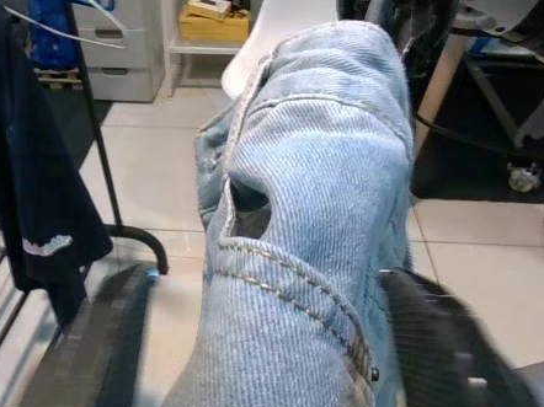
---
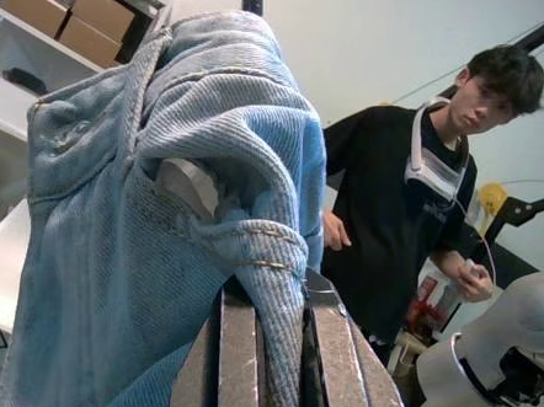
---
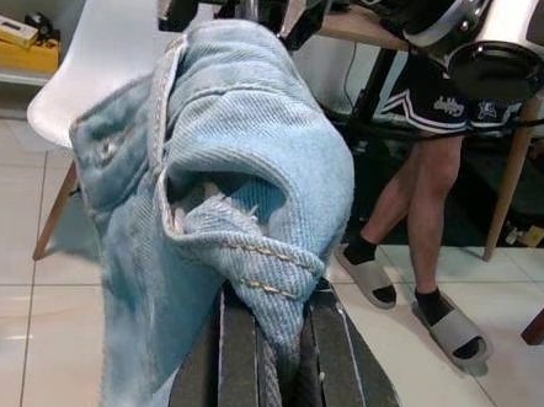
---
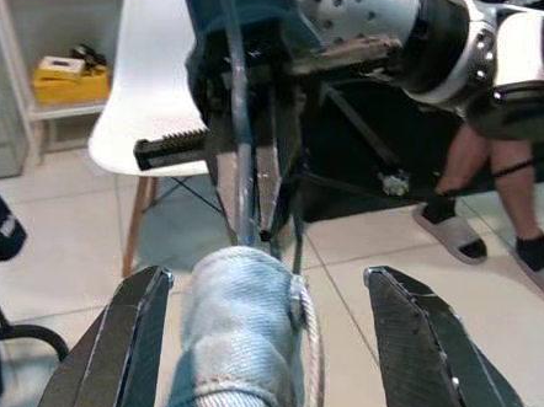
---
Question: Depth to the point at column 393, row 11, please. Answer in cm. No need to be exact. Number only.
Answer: 29

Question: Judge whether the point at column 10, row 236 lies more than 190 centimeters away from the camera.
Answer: no

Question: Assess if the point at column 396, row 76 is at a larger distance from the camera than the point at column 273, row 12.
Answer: yes

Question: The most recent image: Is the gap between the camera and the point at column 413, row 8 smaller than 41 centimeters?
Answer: yes

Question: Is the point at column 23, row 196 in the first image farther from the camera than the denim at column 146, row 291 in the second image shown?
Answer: yes

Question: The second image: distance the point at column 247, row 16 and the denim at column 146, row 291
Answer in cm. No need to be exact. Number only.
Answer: 11

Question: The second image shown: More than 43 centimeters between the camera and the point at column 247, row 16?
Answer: no

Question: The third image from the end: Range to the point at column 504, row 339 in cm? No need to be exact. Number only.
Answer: 37

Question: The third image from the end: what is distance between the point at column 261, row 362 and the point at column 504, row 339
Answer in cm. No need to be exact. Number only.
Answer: 35

